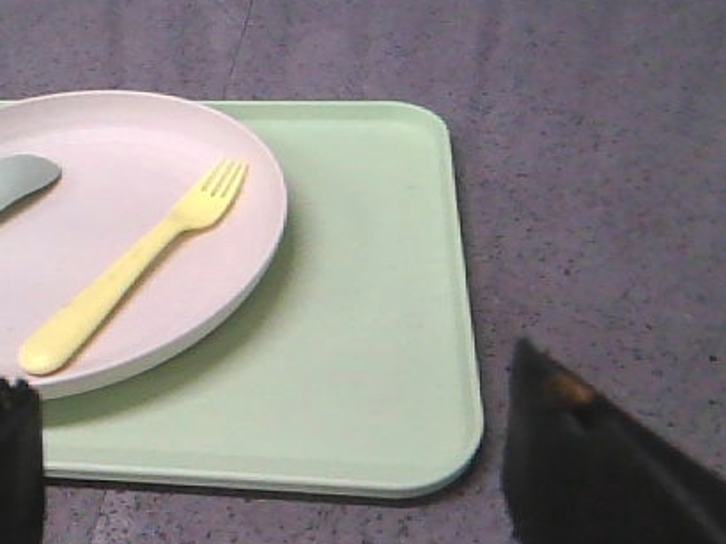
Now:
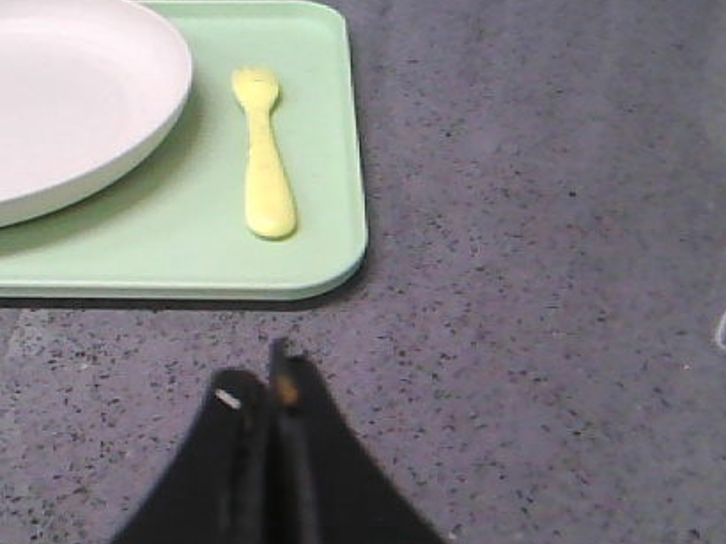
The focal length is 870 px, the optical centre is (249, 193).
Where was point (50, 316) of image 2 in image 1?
[136, 501]
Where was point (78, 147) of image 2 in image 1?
[166, 282]
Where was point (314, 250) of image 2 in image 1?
[420, 430]
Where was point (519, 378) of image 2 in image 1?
out of view
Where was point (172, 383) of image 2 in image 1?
out of view
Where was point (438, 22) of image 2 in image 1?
[548, 124]
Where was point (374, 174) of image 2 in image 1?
[485, 324]
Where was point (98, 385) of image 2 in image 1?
out of view
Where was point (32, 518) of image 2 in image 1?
out of view
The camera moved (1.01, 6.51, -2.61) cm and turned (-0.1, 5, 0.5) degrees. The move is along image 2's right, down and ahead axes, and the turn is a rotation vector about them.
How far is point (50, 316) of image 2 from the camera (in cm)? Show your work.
Same point in image 1: (136, 501)
Lens distortion: small
With the camera's turn undone = (136, 501) rotated by (0.1, -5, -0.5) degrees = (61, 505)
Parallax in y = 505 - 316 = 189 px
Pixels from centre = 505 - 193 = 312 px
Depth = (focal length * move down - pixels from centre * move ahead) / parallax = (870 * 6.51 - 312 * (-2.61)) / 189 = (5663.7 - (-814.32)) / 189 = 6478.02 / 189 = 34.3 cm
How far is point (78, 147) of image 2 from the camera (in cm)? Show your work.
Same point in image 1: (166, 282)
Lens distortion: small
With the camera's turn undone = (166, 282) rotated by (0.1, -5, -0.5) degrees = (89, 283)
Parallax in y = 283 - 147 = 136 px
Pixels from centre = 283 - 193 = 90 px
Depth = (focal length * move down - pixels from centre * move ahead) / parallax = (870 * 6.51 - 90 * (-2.61)) / 136 = (5663.7 - (-234.9)) / 136 = 5898.6 / 136 = 43.4 cm
